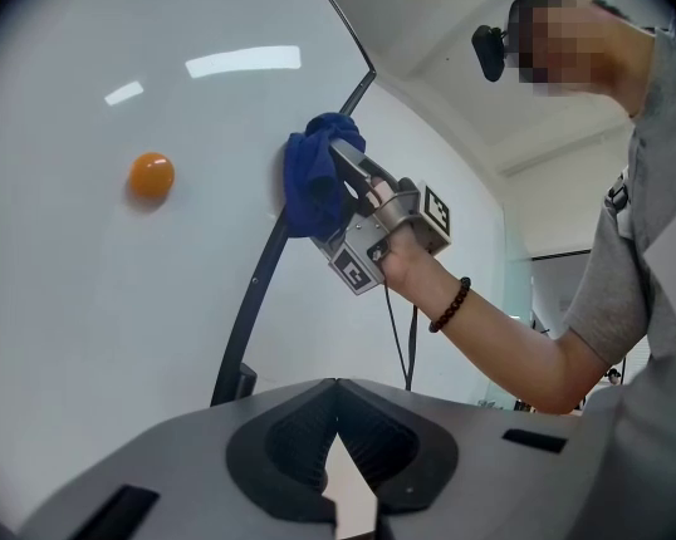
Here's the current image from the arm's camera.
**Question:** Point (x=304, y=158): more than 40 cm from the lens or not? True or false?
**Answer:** false

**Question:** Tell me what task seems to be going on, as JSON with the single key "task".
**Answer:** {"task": "wiping a whiteboard with a blue cloth"}

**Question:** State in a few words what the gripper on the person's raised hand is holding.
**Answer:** A bunched blue cloth

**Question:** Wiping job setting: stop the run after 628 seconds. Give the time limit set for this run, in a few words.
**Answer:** 628 seconds

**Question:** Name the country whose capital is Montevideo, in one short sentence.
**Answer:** Montevideo is the capital of Uruguay.

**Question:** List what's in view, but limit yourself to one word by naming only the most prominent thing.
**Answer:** Whiteboard

